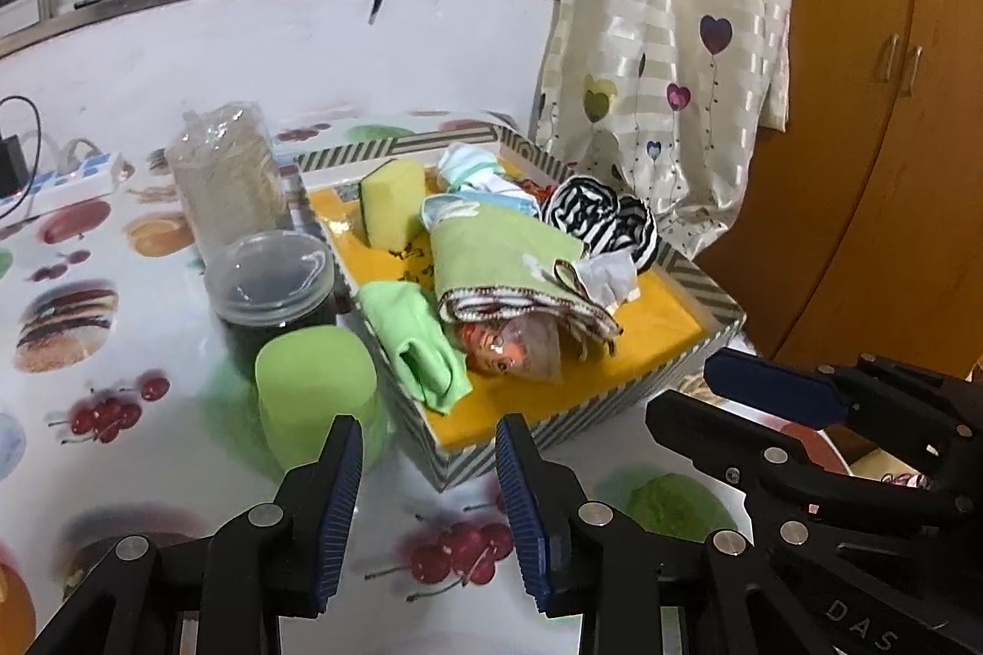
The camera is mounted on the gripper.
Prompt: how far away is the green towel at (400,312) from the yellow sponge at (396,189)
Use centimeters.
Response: 12 cm.

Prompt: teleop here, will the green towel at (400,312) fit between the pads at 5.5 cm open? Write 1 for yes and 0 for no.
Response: 1

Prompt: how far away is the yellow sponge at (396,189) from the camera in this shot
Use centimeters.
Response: 31 cm.

